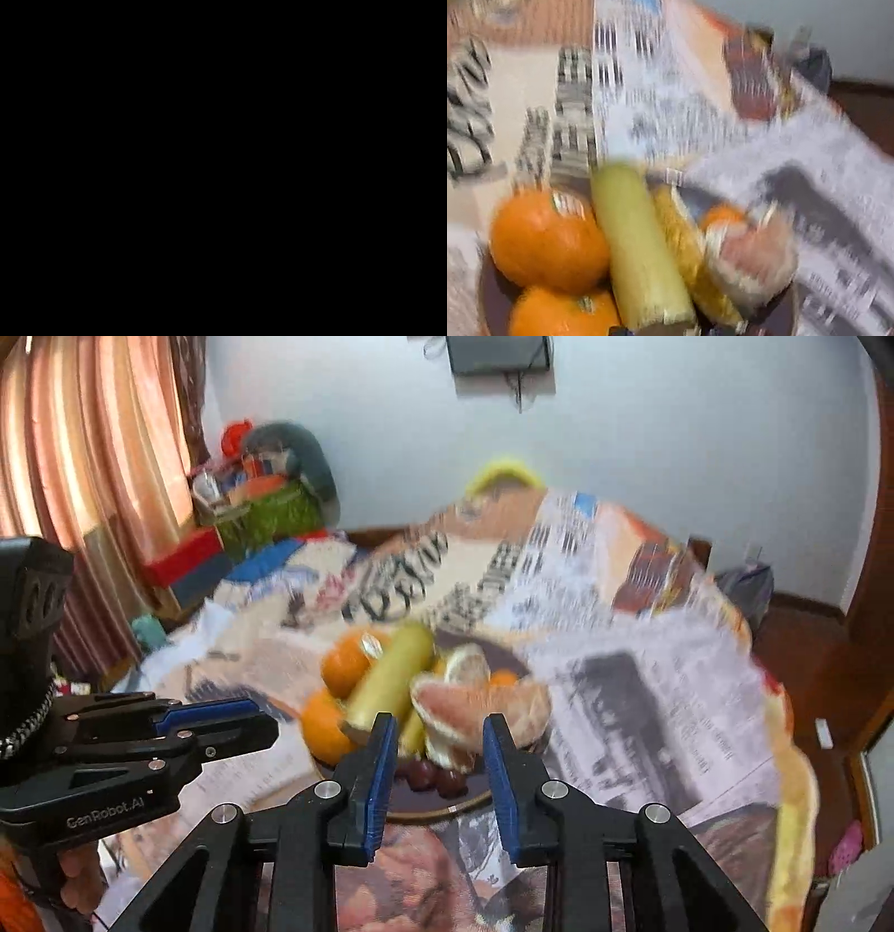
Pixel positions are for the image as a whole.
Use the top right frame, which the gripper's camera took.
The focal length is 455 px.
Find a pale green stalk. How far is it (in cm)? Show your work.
Pixel: (639, 258)
Endpoints: (610, 265), (666, 243)
Size in the image = √((666 − 610)² + (265 − 243)²) = 60 px
True size ≈ 2.9 cm
Depth = focal length × true size ÷ size in the image = 455 × 2.9 ÷ 60 = 22.0 cm
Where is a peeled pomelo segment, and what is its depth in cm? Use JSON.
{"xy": [749, 258], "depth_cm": 23.6}
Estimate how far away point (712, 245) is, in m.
0.218
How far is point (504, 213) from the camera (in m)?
0.234
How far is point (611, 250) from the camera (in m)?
0.220
